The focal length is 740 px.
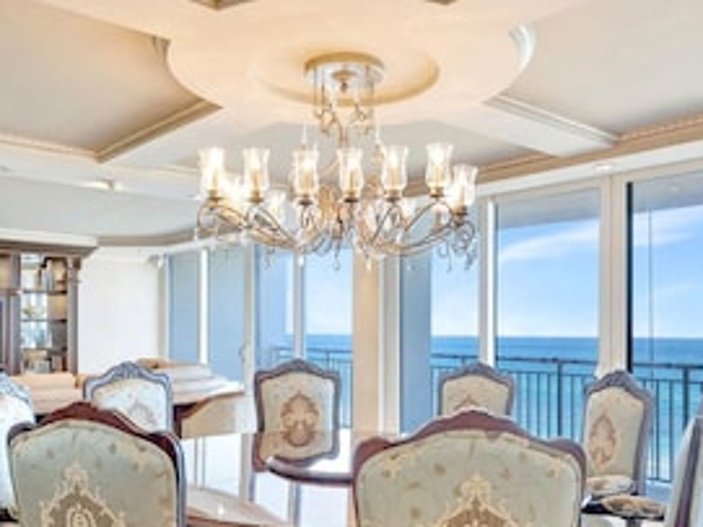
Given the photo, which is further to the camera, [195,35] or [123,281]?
[123,281]

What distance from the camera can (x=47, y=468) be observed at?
1.73 metres

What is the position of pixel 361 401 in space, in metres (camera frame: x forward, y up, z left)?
(5.91, -1.13, -0.09)

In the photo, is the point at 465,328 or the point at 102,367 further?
the point at 102,367

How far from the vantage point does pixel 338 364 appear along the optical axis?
7.51m

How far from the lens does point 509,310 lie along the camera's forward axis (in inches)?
217

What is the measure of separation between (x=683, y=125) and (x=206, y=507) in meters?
3.18

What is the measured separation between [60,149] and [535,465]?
389cm

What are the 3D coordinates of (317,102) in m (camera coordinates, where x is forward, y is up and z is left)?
(3.22, 0.66, 0.14)

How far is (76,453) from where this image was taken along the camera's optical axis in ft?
5.55

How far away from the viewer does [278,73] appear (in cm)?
297

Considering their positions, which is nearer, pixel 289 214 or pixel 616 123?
pixel 616 123

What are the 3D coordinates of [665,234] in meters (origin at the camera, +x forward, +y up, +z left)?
(4.64, 0.16, -1.97)

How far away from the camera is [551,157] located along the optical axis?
467 centimetres

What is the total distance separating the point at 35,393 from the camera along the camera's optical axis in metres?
4.94

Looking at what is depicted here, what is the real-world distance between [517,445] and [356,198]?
62.5 inches

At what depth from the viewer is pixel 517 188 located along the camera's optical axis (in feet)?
17.1

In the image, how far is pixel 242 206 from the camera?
3.00 m

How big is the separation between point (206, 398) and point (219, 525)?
375 cm

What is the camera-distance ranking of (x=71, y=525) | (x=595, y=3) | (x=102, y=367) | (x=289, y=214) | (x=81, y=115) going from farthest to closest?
(x=102, y=367) → (x=289, y=214) → (x=81, y=115) → (x=595, y=3) → (x=71, y=525)

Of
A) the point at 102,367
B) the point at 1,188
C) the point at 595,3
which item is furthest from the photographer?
the point at 102,367

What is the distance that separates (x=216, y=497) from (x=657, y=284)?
3.31 m

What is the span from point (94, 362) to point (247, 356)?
244 cm
